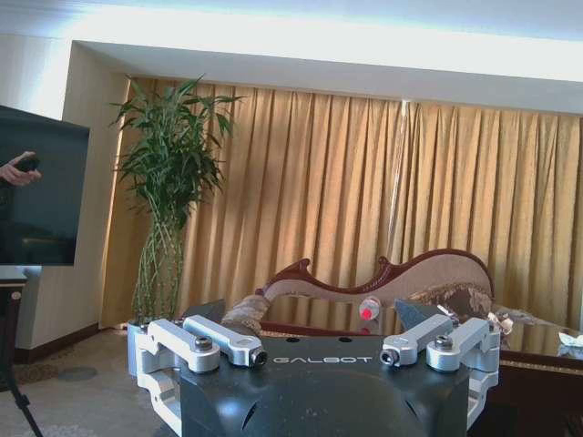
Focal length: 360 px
[request] what is distance of point x=279, y=45 to the camera
Roughly is fine. Tell me briefly.
[reply] 2.4 meters or so.
[request] Of point x=439, y=252 and point x=342, y=330, which is a longer way from the camera? Answer in a sentence.
[reply] I think point x=439, y=252.
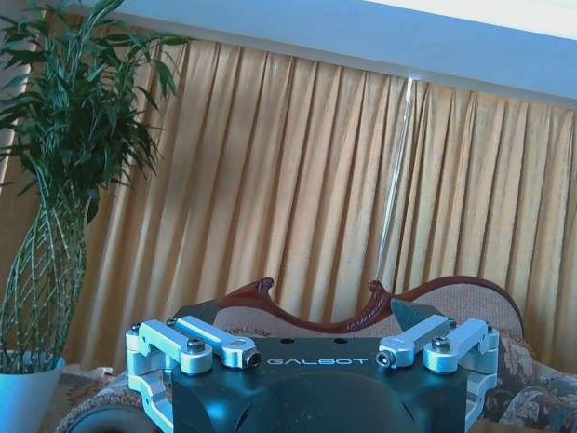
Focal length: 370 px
[request] what is distance of point x=304, y=118 to the camera
Roughly is fine. Tell me briefly.
[reply] 2.5 meters or so.
[request] Of point x=60, y=315 and point x=467, y=67, which is a longer way from the camera? Answer in a sentence.
[reply] I think point x=467, y=67.
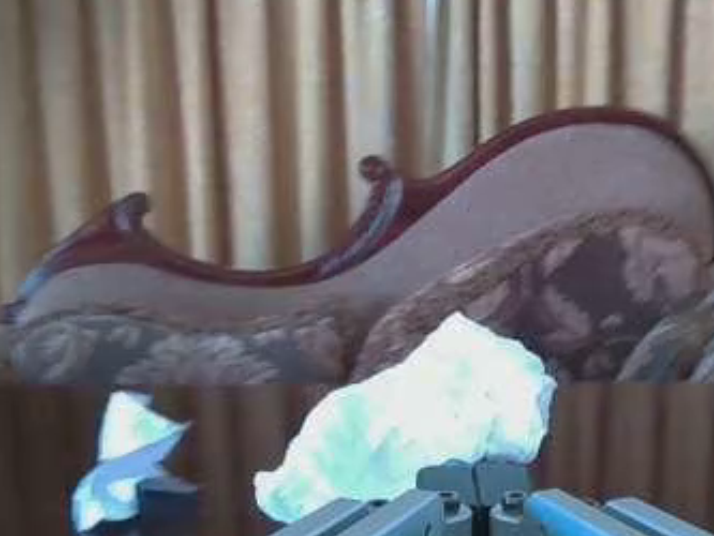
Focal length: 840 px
[request] what is distance of point x=432, y=191 to the camera
Roughly is fine. Tell me briefly.
[reply] 2.0 meters or so.
[request] Of point x=326, y=56 and point x=217, y=346, which is a longer way from the camera? Answer in a sentence.
[reply] I think point x=326, y=56.
